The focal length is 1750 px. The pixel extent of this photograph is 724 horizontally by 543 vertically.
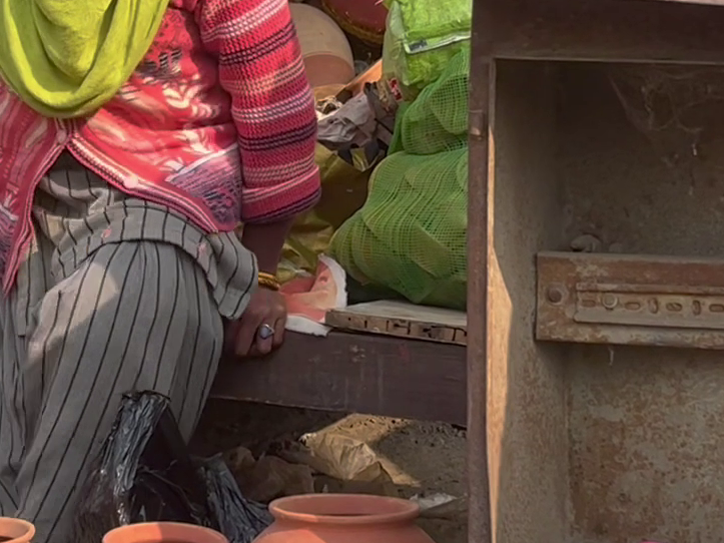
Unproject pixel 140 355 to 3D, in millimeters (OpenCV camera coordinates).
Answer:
(-413, 157, 3267)

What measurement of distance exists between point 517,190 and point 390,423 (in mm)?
2475

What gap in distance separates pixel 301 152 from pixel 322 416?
1209 mm

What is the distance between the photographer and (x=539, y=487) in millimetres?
2763

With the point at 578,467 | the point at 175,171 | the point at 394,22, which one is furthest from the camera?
the point at 394,22

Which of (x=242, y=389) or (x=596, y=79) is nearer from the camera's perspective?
(x=596, y=79)

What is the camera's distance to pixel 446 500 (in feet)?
10.8

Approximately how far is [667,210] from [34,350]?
1.21 metres

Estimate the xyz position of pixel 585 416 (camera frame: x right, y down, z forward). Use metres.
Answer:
(0.35, 0.23, 2.89)

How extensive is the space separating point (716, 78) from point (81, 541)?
52.2 inches

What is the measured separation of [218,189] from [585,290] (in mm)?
998

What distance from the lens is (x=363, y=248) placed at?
3.92 metres

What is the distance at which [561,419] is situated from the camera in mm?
2861

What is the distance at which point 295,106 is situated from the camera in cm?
344

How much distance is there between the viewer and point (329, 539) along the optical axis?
2.53 metres

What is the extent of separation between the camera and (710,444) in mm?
2836

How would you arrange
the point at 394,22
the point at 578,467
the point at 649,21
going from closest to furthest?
1. the point at 649,21
2. the point at 578,467
3. the point at 394,22

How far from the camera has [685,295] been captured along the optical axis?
2674mm

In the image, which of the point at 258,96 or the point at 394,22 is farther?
the point at 394,22

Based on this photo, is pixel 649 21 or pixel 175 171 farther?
pixel 175 171

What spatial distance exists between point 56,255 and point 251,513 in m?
0.68

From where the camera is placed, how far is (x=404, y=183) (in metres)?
3.90

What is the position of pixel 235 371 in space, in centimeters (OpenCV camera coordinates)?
(-26, 21, 364)
